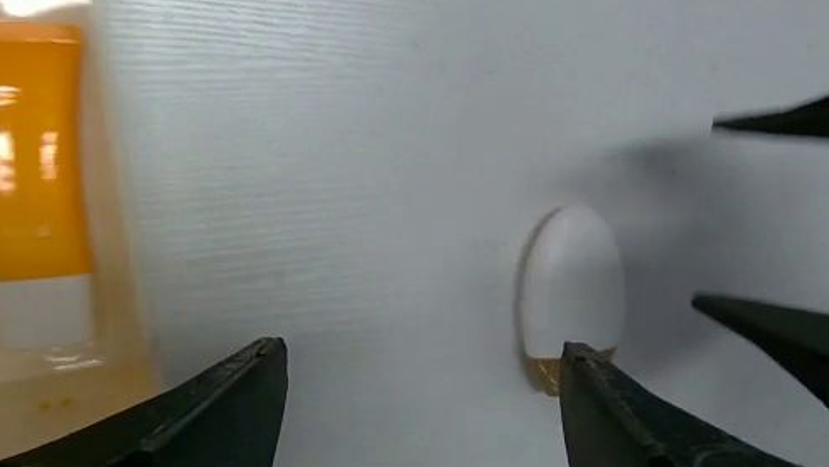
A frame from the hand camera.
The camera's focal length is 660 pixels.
Prompt: In the direction the fingers point, how far is the white cap near [39, 314] ahead of the jaws?
Options: 3.9 centimetres | 1.3 centimetres | 7.0 centimetres | 2.2 centimetres
Response: 7.0 centimetres

Prompt: How far must the arm move sideways so the gripper is aligned with the white cap near [39, 314]?
Options: left: 15.4 centimetres | right: 15.4 centimetres
Response: left: 15.4 centimetres

